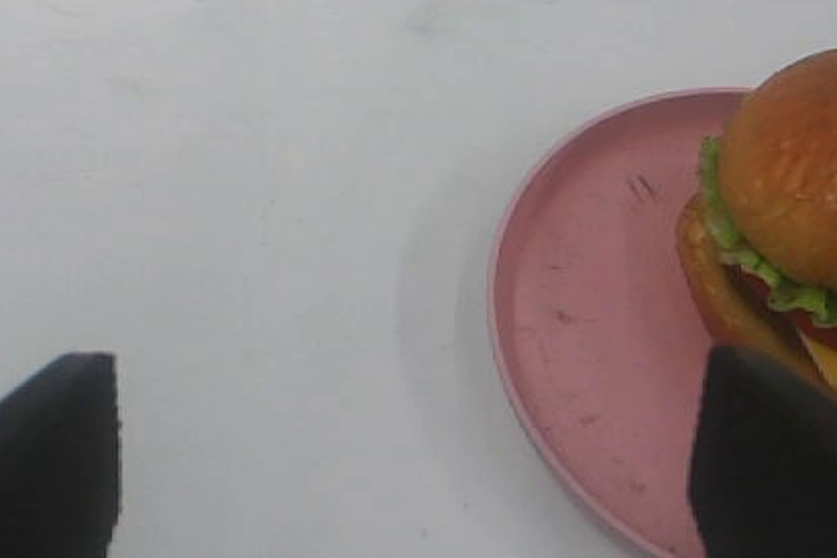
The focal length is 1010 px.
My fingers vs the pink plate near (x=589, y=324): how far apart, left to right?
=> right: 7.4 cm
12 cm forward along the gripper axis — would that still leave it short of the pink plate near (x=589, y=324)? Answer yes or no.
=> yes
